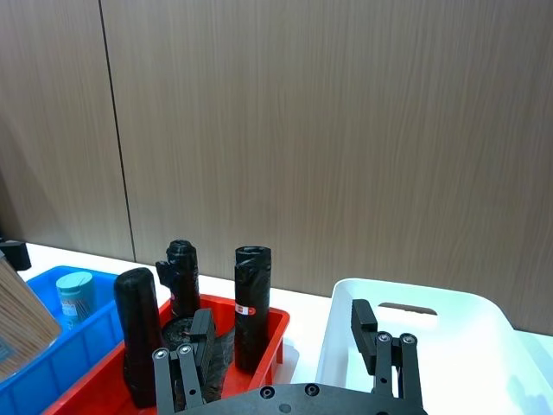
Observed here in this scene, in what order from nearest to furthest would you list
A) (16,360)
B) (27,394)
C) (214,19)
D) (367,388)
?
(16,360) → (27,394) → (367,388) → (214,19)

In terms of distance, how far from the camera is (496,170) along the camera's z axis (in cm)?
48.2

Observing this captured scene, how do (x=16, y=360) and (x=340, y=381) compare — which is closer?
(x=16, y=360)

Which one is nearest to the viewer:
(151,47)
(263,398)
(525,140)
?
(263,398)

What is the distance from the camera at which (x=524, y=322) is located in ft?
1.746

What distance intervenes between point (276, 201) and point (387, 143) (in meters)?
0.208

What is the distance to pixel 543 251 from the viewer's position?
0.493 meters

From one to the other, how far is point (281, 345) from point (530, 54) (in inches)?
19.58

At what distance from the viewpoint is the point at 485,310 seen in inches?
16.23

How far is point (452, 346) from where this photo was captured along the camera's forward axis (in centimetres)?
44.0

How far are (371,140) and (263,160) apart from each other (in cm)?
18.2

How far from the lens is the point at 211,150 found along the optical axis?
24.22 inches

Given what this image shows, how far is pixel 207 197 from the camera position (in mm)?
646

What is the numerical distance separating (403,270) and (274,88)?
1.207ft

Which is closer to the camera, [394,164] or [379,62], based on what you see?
[379,62]

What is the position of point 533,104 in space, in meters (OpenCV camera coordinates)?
(0.342, -0.137, 0.445)

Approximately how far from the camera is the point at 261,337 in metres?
0.436

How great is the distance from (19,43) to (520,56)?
0.862m

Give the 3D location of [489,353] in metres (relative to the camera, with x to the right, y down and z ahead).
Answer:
(0.251, 0.170, 0.395)

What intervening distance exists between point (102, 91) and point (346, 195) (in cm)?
49.8

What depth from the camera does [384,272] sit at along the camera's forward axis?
58.1 cm

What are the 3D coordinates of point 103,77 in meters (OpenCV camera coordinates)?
(-0.323, -0.246, 0.635)
